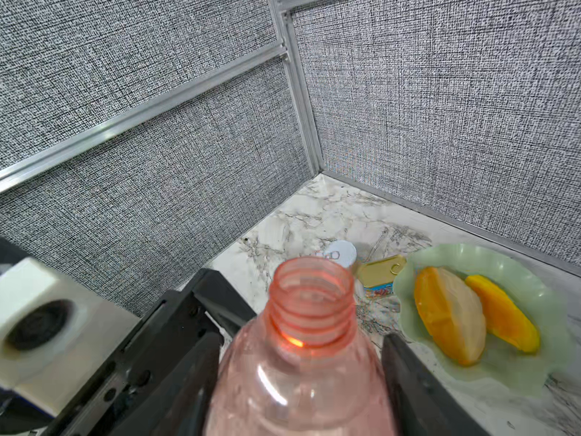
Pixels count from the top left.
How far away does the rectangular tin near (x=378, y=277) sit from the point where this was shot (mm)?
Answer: 473 millimeters
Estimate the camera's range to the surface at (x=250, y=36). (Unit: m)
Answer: 0.63 meters
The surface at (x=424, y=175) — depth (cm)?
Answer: 59 centimeters
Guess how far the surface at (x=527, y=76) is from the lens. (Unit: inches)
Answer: 14 inches
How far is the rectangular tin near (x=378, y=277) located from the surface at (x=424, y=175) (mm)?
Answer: 285 millimeters
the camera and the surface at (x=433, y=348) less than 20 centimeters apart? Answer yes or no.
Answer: No
